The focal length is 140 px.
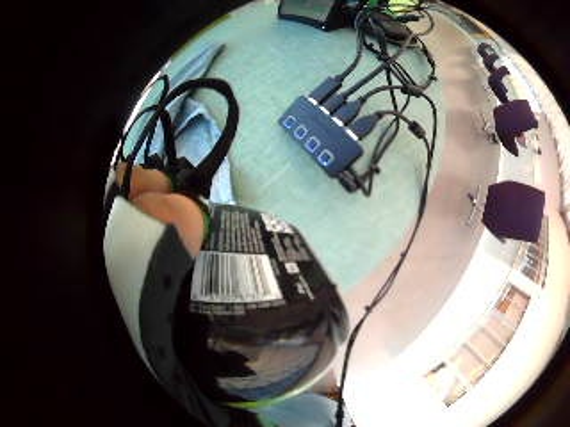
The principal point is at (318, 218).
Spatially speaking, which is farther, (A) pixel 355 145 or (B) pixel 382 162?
(B) pixel 382 162

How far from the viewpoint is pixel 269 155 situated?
0.455ft

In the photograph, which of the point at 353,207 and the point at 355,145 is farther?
the point at 353,207

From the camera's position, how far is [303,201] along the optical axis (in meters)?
0.16

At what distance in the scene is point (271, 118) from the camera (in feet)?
0.41

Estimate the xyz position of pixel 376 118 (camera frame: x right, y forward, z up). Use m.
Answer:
(0.049, 0.092, 0.086)

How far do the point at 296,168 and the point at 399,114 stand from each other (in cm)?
12.3

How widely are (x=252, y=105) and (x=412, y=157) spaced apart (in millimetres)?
229

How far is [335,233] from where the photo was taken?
17.9cm

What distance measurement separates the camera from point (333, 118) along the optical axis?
10.2cm

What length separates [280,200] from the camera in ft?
0.51

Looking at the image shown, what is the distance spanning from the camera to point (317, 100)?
10.3 cm

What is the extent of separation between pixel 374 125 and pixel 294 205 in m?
0.12

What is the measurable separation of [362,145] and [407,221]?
13.9 centimetres

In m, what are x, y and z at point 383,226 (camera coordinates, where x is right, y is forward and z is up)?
(0.096, 0.188, -0.013)

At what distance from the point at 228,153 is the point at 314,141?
10.3 cm

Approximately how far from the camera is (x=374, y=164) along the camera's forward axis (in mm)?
148

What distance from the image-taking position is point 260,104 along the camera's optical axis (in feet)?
0.39

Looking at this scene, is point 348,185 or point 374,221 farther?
point 374,221

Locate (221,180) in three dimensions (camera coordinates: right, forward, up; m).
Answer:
(-0.105, 0.122, 0.041)

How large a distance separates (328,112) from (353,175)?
0.208 ft
